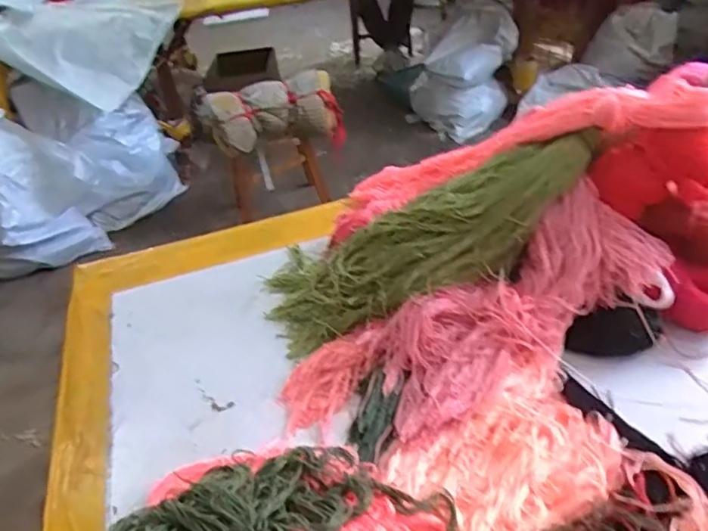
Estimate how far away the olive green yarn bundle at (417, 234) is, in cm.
57.5
